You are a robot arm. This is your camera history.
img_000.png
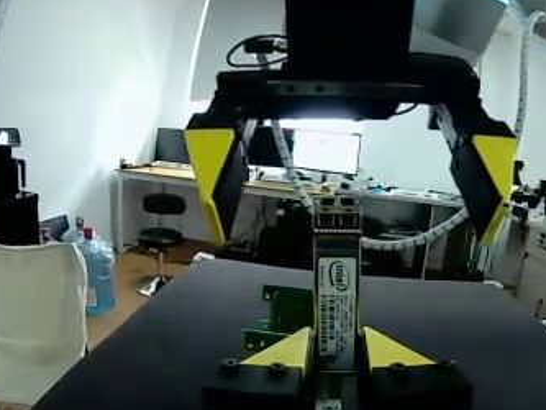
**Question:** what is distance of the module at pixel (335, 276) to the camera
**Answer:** Approximately 0.10 m.

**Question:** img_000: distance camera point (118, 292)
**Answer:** Around 2.11 m.

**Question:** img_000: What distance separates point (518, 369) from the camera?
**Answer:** 0.34 m, roughly.

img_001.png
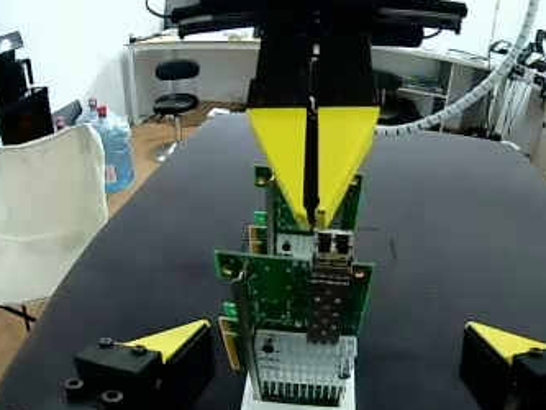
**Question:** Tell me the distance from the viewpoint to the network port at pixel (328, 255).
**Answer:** It's roughly 0.12 m from the lens.

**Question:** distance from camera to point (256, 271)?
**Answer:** 0.14 m from the camera.

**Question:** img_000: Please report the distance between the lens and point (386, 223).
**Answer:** 2.74 m, roughly.

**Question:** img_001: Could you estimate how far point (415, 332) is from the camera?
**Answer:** About 0.27 m.

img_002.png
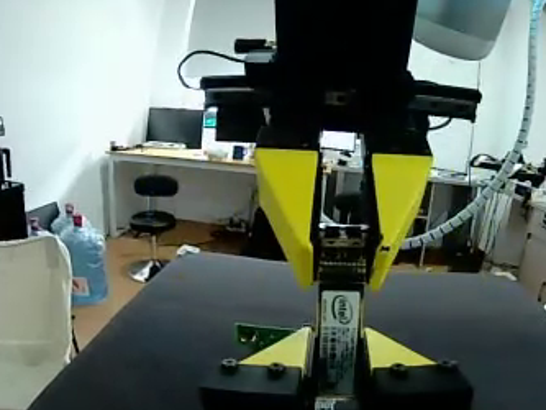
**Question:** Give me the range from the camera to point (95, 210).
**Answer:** I'd say 2.55 m.

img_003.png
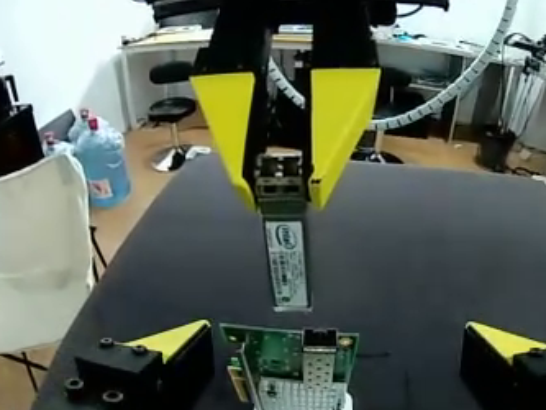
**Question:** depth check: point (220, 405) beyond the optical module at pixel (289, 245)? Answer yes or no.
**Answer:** yes

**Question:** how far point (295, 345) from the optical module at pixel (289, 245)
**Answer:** ~0.06 m

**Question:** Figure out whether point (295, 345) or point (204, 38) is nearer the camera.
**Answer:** It looks like point (295, 345) is nearer.

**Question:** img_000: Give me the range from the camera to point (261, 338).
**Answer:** The depth is 0.20 m.

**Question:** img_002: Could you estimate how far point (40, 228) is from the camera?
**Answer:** The depth is 1.77 m.

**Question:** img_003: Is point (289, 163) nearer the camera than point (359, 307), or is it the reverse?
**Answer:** Going with point (289, 163).

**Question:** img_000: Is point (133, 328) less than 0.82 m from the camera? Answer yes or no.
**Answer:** yes

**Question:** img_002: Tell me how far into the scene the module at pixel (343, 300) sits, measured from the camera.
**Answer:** I'd say 0.10 m.

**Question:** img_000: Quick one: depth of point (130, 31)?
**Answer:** Roughly 2.47 m.

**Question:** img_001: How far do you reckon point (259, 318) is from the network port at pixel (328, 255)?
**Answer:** Around 0.06 m, point to point.

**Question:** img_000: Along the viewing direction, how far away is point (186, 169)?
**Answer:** Looks like 3.06 m.

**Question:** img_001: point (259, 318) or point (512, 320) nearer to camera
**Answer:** Going with point (259, 318).

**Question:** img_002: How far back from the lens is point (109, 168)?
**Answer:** About 2.66 m from the camera.

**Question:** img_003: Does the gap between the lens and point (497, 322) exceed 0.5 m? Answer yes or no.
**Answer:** no

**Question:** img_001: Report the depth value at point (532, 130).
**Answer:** 1.79 m or so.

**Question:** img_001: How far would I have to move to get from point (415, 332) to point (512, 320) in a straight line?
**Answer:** Just about 0.11 m.

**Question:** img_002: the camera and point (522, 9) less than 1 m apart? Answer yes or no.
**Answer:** no

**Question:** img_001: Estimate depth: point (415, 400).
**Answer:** 0.21 m.

